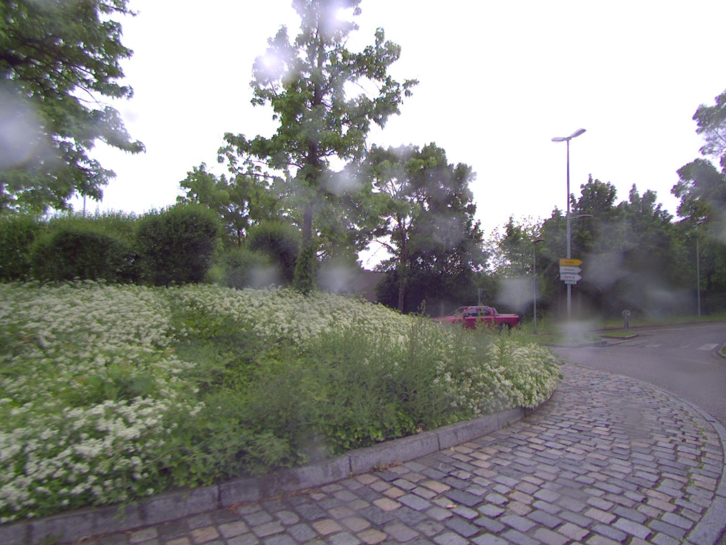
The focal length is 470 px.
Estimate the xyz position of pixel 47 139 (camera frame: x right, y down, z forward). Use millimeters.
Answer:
(-4964, -2014, 7364)

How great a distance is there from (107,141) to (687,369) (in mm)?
13184

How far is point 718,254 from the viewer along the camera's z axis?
56.5 ft

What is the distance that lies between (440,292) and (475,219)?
613 cm

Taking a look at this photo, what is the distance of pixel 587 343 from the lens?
850 inches

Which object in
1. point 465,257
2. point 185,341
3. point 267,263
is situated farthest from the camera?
point 465,257

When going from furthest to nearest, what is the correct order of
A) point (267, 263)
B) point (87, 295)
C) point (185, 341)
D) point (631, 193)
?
point (631, 193) → point (267, 263) → point (87, 295) → point (185, 341)

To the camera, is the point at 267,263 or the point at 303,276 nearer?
the point at 303,276

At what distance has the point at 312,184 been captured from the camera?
28.8 ft

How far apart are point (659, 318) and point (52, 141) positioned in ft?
138

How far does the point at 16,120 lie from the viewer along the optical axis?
5515 mm

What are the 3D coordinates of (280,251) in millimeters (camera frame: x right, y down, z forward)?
(-2094, -510, 11871)

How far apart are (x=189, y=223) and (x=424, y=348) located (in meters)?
6.80

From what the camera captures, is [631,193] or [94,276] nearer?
[94,276]

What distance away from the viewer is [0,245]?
10.2 metres

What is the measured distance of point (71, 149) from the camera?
7240 millimetres

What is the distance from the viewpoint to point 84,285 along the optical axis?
23.9 feet

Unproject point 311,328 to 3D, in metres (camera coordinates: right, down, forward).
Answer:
(-0.75, 0.77, 6.74)

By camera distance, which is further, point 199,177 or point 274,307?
point 199,177

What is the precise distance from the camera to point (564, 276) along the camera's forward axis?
79.1 ft

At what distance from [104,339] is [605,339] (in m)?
23.6

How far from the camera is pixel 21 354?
4560 millimetres

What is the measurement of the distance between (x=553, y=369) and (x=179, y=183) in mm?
14098
